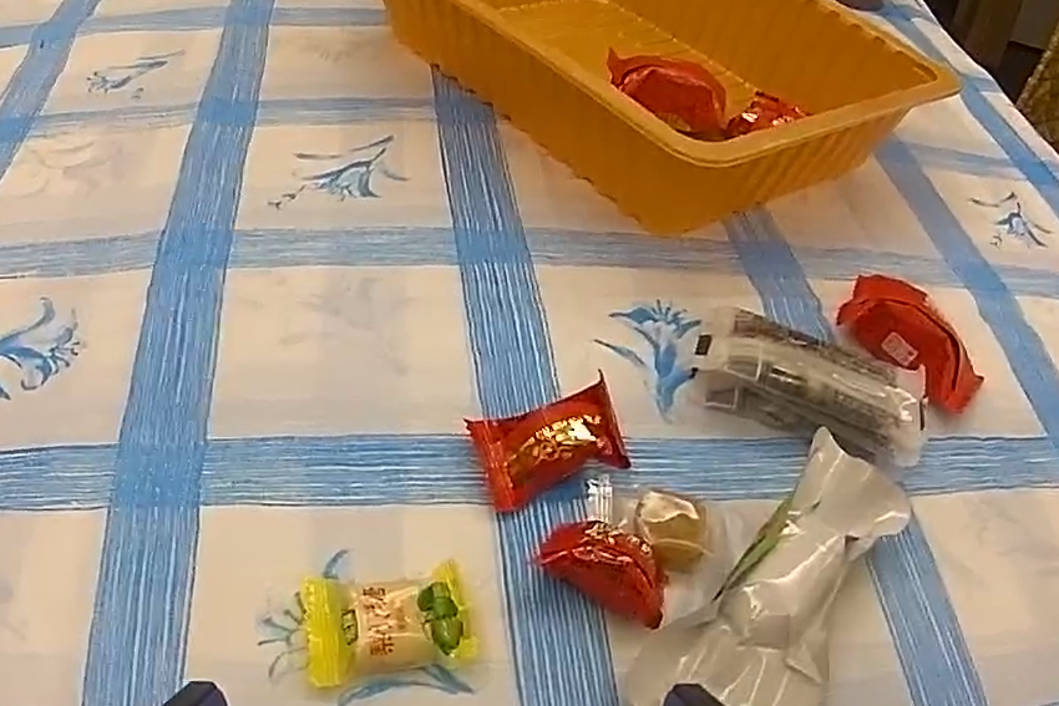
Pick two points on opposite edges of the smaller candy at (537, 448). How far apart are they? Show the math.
Real span ≈ 4.4 cm
Opposite edges: (483, 468), (615, 421)
Span in pixels = √((615 - 483)² + (468 - 421)²) = 140 px
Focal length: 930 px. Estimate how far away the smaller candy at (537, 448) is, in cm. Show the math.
Depth = focal length × real span / span in pixels = 930 × 4.4 / 140 = 29.2 cm
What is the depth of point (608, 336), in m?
0.34
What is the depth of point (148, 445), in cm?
29.1
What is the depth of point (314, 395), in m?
0.31
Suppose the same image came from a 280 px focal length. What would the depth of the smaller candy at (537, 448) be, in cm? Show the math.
Depth = focal length × real span / span in pixels = 280 × 4.4 / 140 = 8.8 cm
